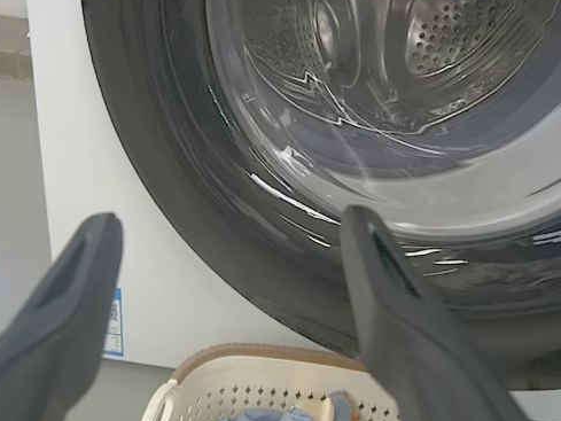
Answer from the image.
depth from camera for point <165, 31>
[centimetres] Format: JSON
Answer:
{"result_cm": 40.1}
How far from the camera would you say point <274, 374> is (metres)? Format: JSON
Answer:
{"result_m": 0.552}
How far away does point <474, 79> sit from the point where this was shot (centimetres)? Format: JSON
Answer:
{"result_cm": 47.3}
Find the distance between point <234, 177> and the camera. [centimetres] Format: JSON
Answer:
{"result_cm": 46.5}
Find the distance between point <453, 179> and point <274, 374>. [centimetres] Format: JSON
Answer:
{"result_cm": 24.0}
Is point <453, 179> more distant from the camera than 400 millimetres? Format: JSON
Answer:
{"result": true}
